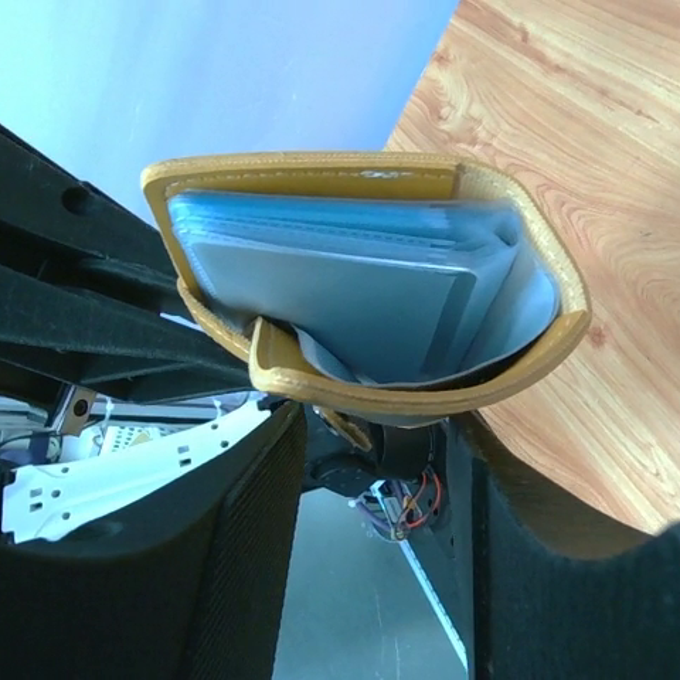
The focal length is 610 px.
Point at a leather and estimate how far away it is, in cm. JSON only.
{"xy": [346, 176], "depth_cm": 10.8}
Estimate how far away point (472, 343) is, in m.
0.12
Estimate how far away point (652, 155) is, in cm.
40.8
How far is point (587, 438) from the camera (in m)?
0.42
